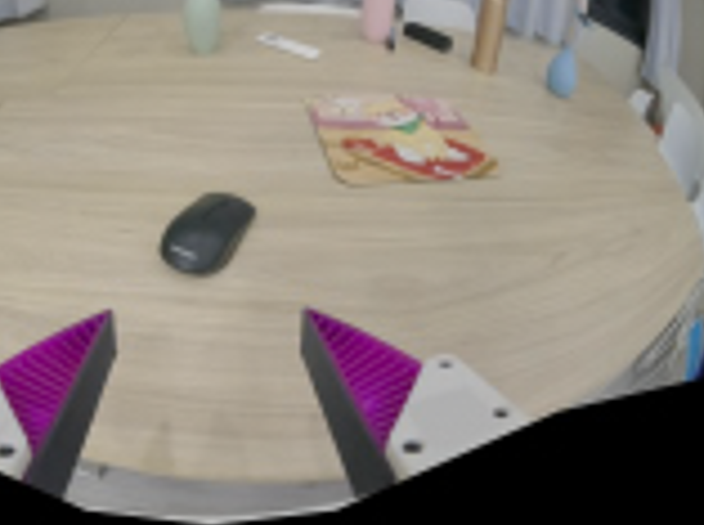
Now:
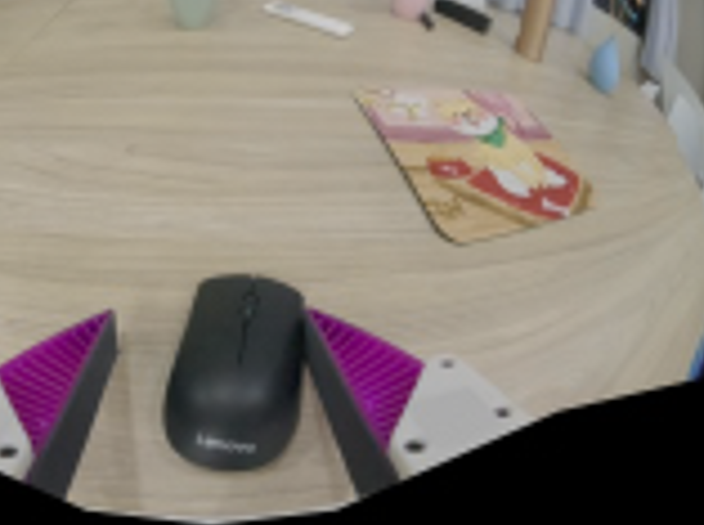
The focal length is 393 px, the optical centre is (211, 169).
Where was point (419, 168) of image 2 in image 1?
[334, 143]
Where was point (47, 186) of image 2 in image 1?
[104, 149]
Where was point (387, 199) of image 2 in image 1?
[307, 159]
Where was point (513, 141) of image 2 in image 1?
[426, 130]
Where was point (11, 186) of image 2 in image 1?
[81, 149]
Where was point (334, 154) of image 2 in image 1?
[279, 135]
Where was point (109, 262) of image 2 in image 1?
[139, 184]
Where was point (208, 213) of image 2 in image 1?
[196, 162]
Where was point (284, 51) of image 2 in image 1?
[265, 71]
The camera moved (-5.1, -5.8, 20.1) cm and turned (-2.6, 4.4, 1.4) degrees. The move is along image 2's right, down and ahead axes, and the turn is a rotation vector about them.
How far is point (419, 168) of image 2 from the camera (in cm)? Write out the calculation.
Match in image 1: (334, 143)
Lens distortion: too large to triangulate
Depth ≈ 29.0 cm
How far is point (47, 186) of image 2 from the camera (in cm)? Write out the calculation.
Match in image 1: (104, 149)
Lens distortion: too large to triangulate
Depth ≈ 28.2 cm
